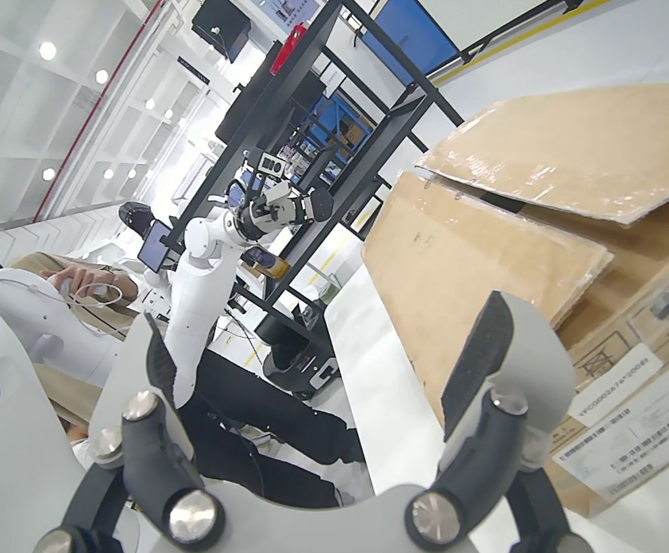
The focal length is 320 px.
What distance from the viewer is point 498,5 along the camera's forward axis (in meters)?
2.61

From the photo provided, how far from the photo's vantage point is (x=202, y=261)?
0.62 metres

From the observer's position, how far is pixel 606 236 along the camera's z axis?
171 mm

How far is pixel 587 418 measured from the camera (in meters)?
0.17

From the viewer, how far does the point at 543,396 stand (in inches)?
2.91

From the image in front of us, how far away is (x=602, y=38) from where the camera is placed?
1.69 m

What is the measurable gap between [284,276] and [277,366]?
59.7 centimetres

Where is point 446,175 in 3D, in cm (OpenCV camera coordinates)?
(10.7, -9.2, 31.7)

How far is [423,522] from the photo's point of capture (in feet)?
0.18

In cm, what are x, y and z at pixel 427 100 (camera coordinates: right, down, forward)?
(25.2, -47.3, 90.0)

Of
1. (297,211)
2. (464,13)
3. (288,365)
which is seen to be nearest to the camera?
(297,211)

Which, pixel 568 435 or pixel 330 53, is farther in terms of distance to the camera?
pixel 330 53

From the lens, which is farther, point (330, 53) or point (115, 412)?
point (330, 53)

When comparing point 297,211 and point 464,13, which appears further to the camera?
point 464,13

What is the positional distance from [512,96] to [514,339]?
2629 millimetres

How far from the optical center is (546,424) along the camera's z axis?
7.5 cm

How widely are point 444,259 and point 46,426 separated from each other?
0.48m

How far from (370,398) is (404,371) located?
0.234 feet

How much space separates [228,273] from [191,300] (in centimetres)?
8.3

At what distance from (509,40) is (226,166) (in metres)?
3.21

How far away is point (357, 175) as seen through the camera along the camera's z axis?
3.326 feet

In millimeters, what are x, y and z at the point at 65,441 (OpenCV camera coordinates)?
(-347, 214, 393)

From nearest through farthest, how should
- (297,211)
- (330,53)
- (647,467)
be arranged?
(647,467)
(297,211)
(330,53)
